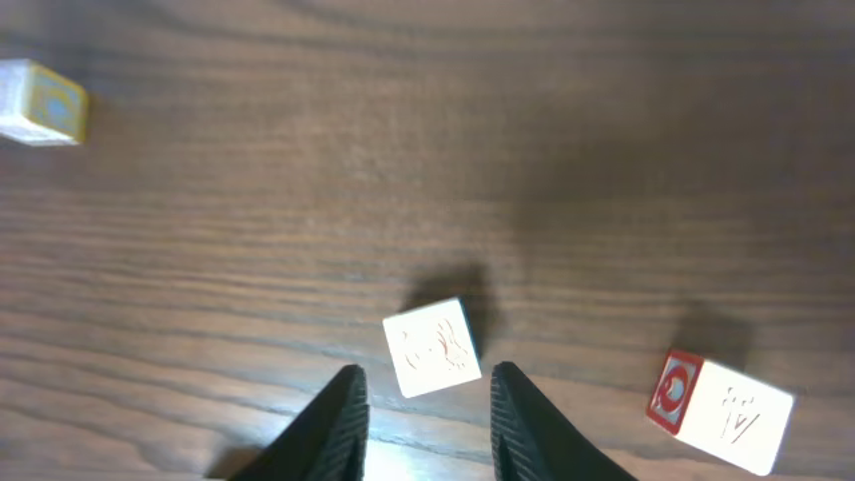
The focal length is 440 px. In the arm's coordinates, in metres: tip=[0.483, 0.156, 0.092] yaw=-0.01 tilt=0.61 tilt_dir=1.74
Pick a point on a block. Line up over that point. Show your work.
Block: pixel (723, 412)
Going straight down, the gripper lands at: (446, 362)
Offset right in the image ≈ 0.096 m
Offset up in the image ≈ -0.015 m
Image right, in the arm's axes = (cos(yaw), sin(yaw)) = (cos(-0.01), sin(-0.01)) = (1.000, -0.010)
Image up, in the arm's axes = (-sin(yaw), cos(yaw)) = (0.010, 1.000)
Move = offset right × image right + offset up × image up = 0.096 × (1.000, -0.010) + (-0.015) × (0.010, 1.000) = (0.096, -0.016) m
Goal = tip + move = (0.483, 0.156) + (0.096, -0.016) = (0.579, 0.140) m
Distance to move = √(0.096² + (-0.016)²) = 0.097 m
Lined up before moving (within 0.02 m)? 0.097 ≥ 0.02, so no
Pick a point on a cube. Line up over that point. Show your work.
Cube: pixel (43, 99)
Going straight down, the gripper lands at: (446, 362)
Offset right in the image ≈ -0.197 m
Offset up in the image ≈ 0.118 m
Image right, in the arm's axes = (cos(yaw), sin(yaw)) = (cos(-0.01), sin(-0.01)) = (1.000, -0.010)
Image up, in the arm's axes = (-sin(yaw), cos(yaw)) = (0.010, 1.000)
Move = offset right × image right + offset up × image up = -0.197 × (1.000, -0.010) + 0.118 × (0.010, 1.000) = (-0.196, 0.120) m
Goal = tip + move = (0.483, 0.156) + (-0.196, 0.120) = (0.287, 0.276) m
Distance to move = √((-0.196)² + 0.120²) = 0.230 m
Lined up before moving (within 0.02 m)? 0.230 ≥ 0.02, so no
